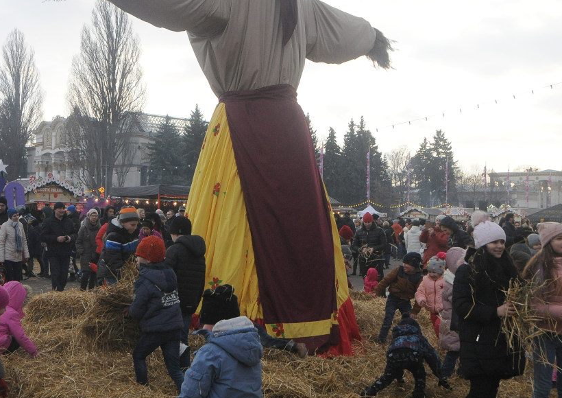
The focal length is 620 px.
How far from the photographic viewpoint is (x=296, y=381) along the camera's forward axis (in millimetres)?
5288

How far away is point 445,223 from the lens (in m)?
9.46

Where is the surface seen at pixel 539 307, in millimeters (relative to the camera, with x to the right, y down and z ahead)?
(1791, 751, 4422)

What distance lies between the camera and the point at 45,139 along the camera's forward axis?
66.3 m

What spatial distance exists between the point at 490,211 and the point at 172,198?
21496 mm

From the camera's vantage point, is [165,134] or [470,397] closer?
[470,397]

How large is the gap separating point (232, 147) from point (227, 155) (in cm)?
12

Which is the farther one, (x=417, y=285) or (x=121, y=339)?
(x=417, y=285)

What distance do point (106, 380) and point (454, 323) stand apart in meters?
3.06

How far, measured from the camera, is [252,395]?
3.29 metres

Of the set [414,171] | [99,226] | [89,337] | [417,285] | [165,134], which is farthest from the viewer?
[414,171]

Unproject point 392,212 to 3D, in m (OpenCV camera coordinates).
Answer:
(9.61, 1.14, 54.56)

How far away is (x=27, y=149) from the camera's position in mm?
51518

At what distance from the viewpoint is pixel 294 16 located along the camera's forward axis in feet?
22.6

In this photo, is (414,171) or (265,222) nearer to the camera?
(265,222)

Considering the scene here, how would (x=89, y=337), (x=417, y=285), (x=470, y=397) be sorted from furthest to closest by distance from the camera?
(x=417, y=285) > (x=89, y=337) > (x=470, y=397)

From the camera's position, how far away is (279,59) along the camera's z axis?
22.7 ft

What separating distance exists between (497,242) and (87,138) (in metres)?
36.6

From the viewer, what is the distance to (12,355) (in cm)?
608

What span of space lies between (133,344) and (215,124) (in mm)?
2569

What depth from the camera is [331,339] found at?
680 centimetres

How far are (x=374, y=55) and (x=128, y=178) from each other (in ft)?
172

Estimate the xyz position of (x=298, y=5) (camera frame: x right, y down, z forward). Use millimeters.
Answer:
(195, -2189, 7059)
